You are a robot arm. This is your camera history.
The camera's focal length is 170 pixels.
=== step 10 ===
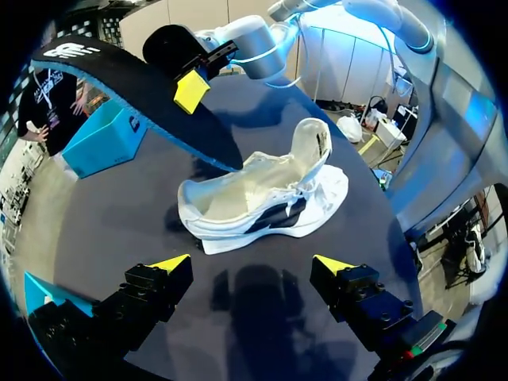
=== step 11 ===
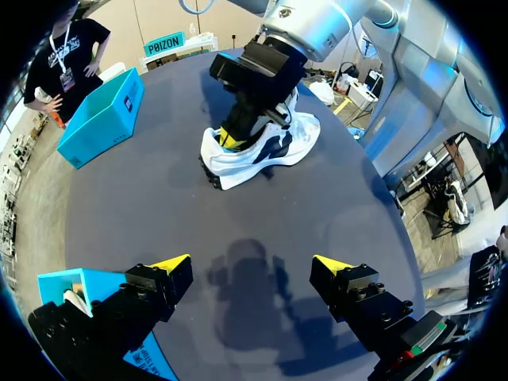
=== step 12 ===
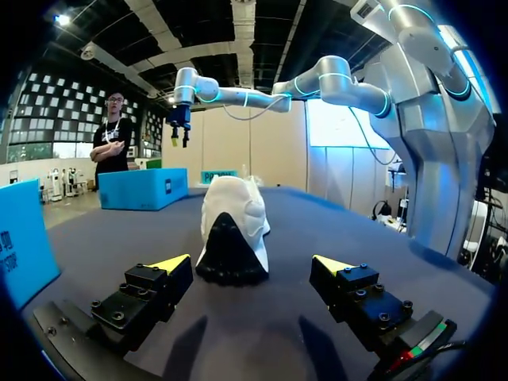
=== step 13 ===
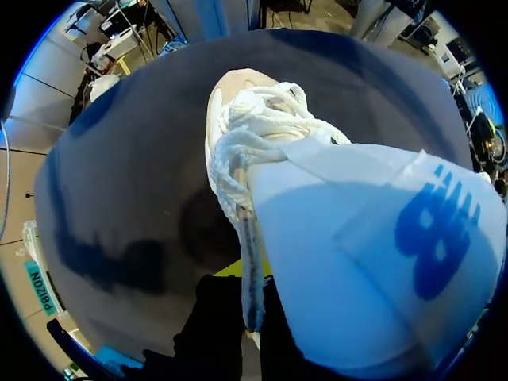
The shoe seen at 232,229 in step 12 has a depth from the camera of 16.6 centimeters.
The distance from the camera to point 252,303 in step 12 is 14.6 centimeters.
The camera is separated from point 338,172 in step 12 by 230.2 centimeters.
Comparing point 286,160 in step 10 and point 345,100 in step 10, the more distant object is point 345,100 in step 10.
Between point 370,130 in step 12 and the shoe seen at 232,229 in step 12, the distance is 210.2 centimeters.
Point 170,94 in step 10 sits 10.0 centimeters from the camera.
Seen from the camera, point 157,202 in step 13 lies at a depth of 17.8 centimeters.
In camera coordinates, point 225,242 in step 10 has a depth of 24.6 centimeters.
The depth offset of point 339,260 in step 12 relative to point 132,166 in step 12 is -271.0 centimeters.
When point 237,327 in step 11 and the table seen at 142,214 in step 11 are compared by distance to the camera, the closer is point 237,327 in step 11.
